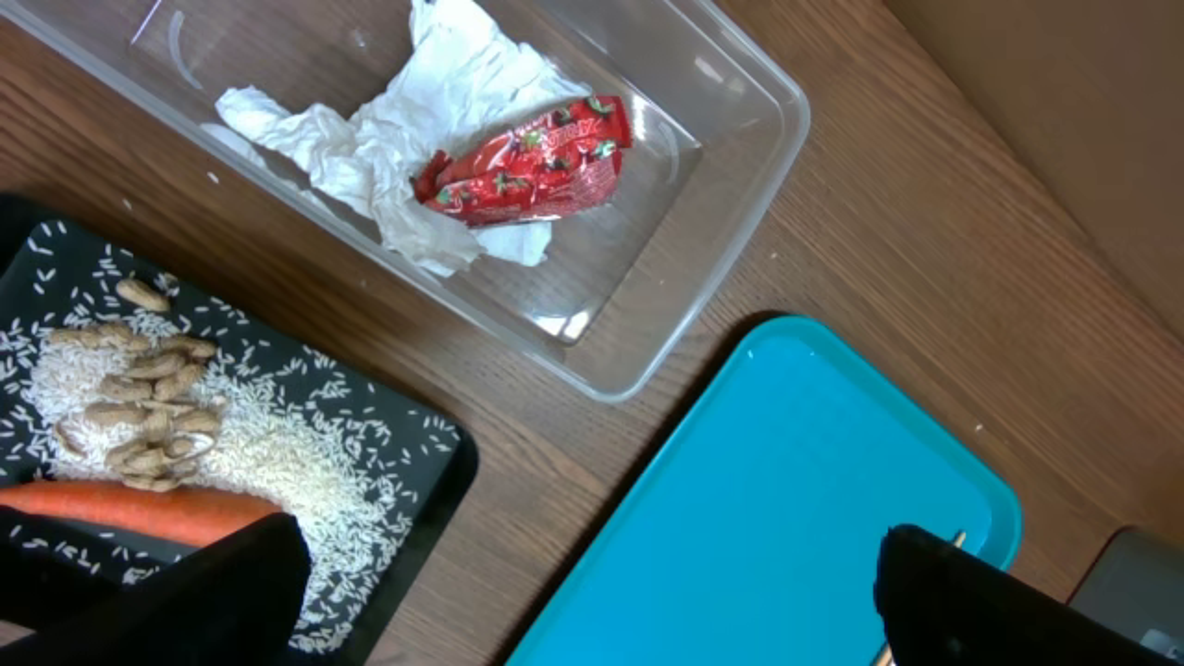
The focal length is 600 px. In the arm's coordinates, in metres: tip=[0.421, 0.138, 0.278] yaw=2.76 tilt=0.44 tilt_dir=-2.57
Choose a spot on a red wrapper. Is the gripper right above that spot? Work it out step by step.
Red wrapper: at (541, 172)
Going straight down, the gripper lands at: (471, 343)
Gap right in the picture ≈ 0.032 m
Gap up in the picture ≈ 0.095 m
Picture right, in the arm's axes = (cos(yaw), sin(yaw)) = (cos(2.76), sin(2.76)) = (-0.928, 0.372)
Picture up, in the arm's axes = (-sin(yaw), cos(yaw)) = (-0.372, -0.928)
Move = gap right * picture right + gap up * picture up = 0.032 * (-0.928, 0.372) + 0.095 * (-0.372, -0.928) = (-0.065, -0.076) m
New position = tip + move = (0.421, 0.138) + (-0.065, -0.076) = (0.356, 0.062) m
Length of the move = sqrt((-0.065)^2 + (-0.076)^2) = 0.100 m
Lined up (within 0.02 m)? 0.100 >= 0.02, so no
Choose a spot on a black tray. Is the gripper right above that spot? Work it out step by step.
Black tray: at (437, 474)
Going straight down, the gripper lands at: (471, 343)
Gap right in the picture ≈ -0.021 m
Gap up in the picture ≈ -0.080 m
Picture right, in the arm's axes = (cos(yaw), sin(yaw)) = (cos(2.76), sin(2.76)) = (-0.928, 0.372)
Picture up, in the arm's axes = (-sin(yaw), cos(yaw)) = (-0.372, -0.928)
Move = gap right * picture right + gap up * picture up = -0.021 * (-0.928, 0.372) + (-0.080) * (-0.372, -0.928) = (0.049, 0.066) m
New position = tip + move = (0.421, 0.138) + (0.049, 0.066) = (0.470, 0.204) m
Length of the move = sqrt(0.049^2 + 0.066^2) = 0.082 m
Lined up (within 0.02 m)? 0.082 >= 0.02, so no
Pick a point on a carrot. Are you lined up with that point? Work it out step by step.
Carrot: at (191, 517)
Going straight down, the gripper lands at: (471, 343)
Gap right in the picture ≈ -0.151 m
Gap up in the picture ≈ -0.089 m
Picture right, in the arm's axes = (cos(yaw), sin(yaw)) = (cos(2.76), sin(2.76)) = (-0.928, 0.372)
Picture up, in the arm's axes = (-sin(yaw), cos(yaw)) = (-0.372, -0.928)
Move = gap right * picture right + gap up * picture up = -0.151 * (-0.928, 0.372) + (-0.089) * (-0.372, -0.928) = (0.173, 0.026) m
New position = tip + move = (0.421, 0.138) + (0.173, 0.026) = (0.594, 0.164) m
Length of the move = sqrt(0.173^2 + 0.026^2) = 0.175 m
Lined up (within 0.02 m)? 0.175 >= 0.02, so no
